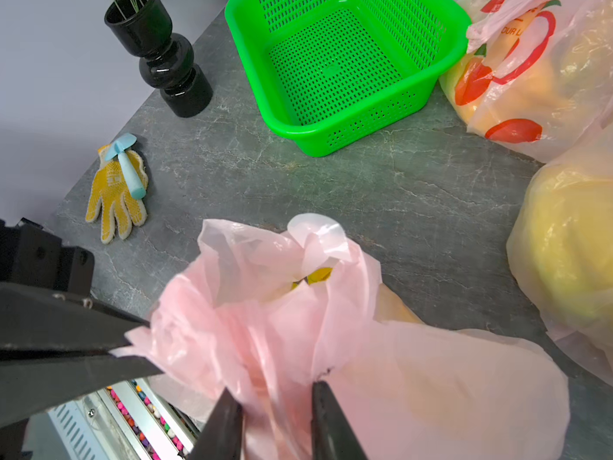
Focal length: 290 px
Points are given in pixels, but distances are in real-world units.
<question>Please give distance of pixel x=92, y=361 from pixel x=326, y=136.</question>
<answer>About 35.7 centimeters</answer>
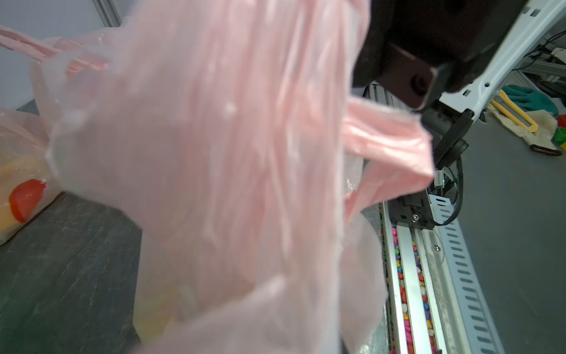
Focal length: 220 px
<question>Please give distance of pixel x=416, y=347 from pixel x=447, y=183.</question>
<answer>About 28.5 centimeters</answer>
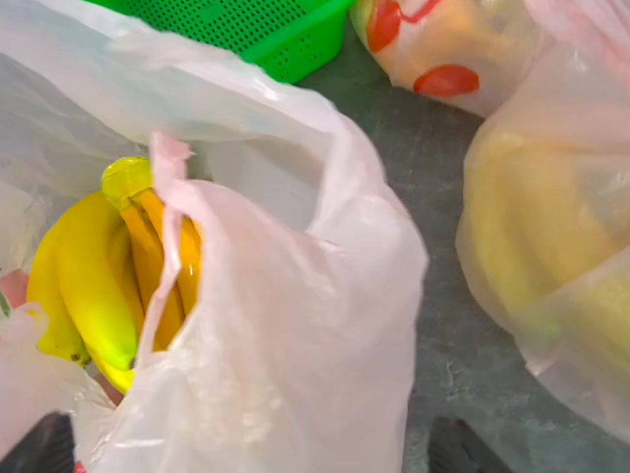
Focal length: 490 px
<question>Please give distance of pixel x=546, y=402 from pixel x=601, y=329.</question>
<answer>About 9.5 centimeters</answer>
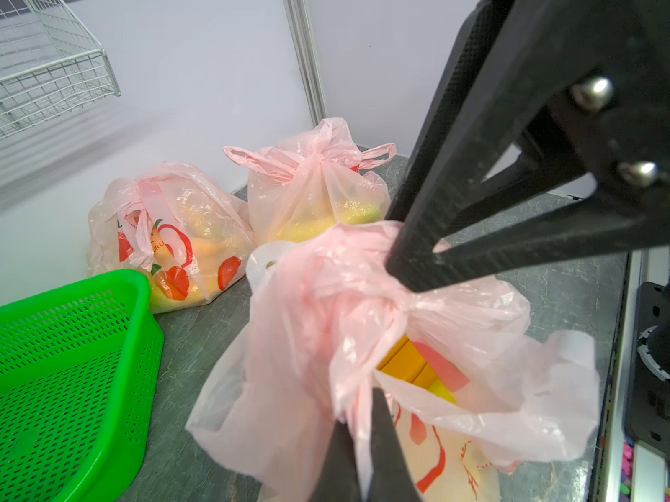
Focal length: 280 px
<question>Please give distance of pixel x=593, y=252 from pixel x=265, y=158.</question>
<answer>About 33.9 centimeters</answer>
